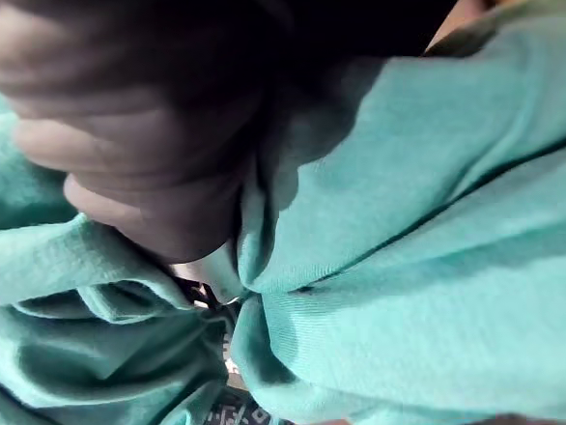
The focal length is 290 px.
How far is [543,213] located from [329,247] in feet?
0.114

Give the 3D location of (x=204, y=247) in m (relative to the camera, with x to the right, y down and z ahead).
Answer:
(-0.018, 0.008, 0.067)

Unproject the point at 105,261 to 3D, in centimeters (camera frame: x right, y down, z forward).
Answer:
(-3.8, 1.0, 6.0)

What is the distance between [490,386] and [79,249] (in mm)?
82

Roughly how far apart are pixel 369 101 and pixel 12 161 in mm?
74

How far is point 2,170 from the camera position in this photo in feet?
0.201

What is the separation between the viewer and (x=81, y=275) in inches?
2.34

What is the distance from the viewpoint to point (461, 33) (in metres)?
0.060

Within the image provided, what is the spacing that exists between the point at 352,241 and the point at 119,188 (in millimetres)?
46

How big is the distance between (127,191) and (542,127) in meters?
0.072

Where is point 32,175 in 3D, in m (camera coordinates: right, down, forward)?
(-0.055, -0.008, 0.063)

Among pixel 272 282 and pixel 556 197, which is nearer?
pixel 556 197

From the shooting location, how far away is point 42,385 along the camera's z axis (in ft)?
0.258

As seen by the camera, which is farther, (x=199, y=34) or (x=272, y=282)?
(x=272, y=282)

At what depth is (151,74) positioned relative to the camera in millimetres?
39

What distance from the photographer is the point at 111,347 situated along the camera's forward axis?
0.086m

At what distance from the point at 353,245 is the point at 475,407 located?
3.7cm

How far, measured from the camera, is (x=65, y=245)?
0.190 feet

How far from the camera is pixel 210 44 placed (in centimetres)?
4.1

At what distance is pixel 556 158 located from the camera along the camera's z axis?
0.048 metres
